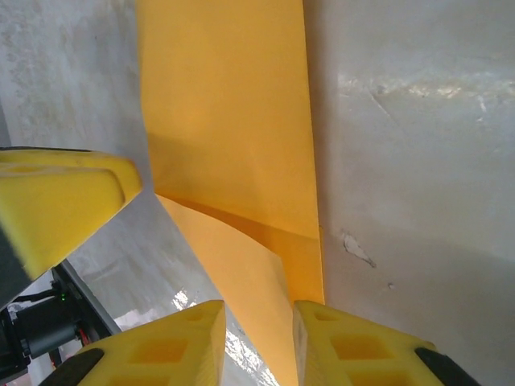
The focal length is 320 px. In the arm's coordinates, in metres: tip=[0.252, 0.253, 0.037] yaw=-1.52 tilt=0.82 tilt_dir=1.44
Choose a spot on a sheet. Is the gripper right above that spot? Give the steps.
Sheet: pixel (225, 104)
Spot straight below the gripper: (310, 283)
Error right in the image: about -0.039 m
Error up in the image: about 0.058 m
Image right, in the arm's axes = (cos(yaw), sin(yaw)) = (cos(-1.52), sin(-1.52)) = (0.051, -0.999)
Image up, in the arm's axes = (-sin(yaw), cos(yaw)) = (0.999, 0.051)
Move = error right * image right + error up * image up = -0.039 * (0.051, -0.999) + 0.058 * (0.999, 0.051) = (0.056, 0.042) m
Goal = tip + move = (0.252, 0.253) + (0.056, 0.042) = (0.308, 0.295) m
Length of the move = sqrt(0.056^2 + 0.042^2) = 0.070 m
Lined up (within 0.02 m)? 0.070 >= 0.02, so no
